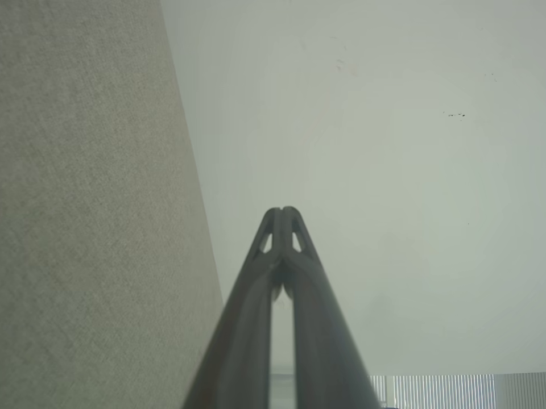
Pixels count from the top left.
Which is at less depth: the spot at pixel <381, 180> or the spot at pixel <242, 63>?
spot at pixel <242, 63>
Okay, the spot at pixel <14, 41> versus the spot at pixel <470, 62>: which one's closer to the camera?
spot at pixel <14, 41>
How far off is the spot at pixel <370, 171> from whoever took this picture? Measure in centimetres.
64.0
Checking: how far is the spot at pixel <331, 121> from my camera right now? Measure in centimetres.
57.5
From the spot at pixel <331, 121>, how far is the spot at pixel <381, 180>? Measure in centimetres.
19.8
